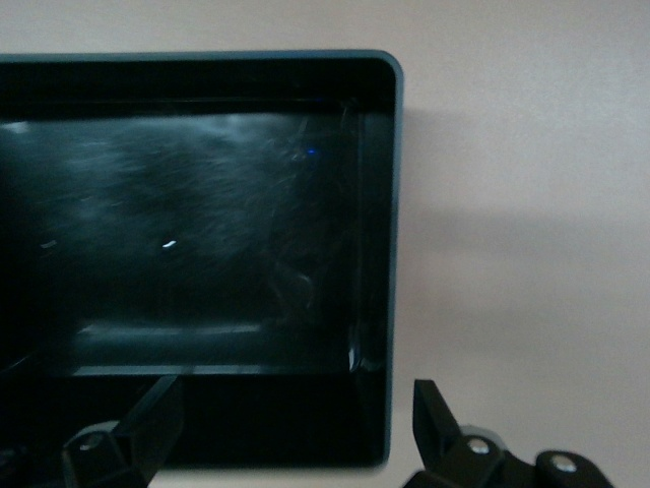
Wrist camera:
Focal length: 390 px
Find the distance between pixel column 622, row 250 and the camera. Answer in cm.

Approximately 31.1 cm.

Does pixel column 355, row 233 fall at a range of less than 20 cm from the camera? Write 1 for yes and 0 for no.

0

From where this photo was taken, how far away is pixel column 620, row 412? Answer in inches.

13.6 in or so.

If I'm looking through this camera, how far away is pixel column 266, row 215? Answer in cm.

Somewhere near 30.0 cm.

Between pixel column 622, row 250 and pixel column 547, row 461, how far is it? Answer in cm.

It's about 28.4 cm.

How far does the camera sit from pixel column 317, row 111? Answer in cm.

That's 28.2 cm.

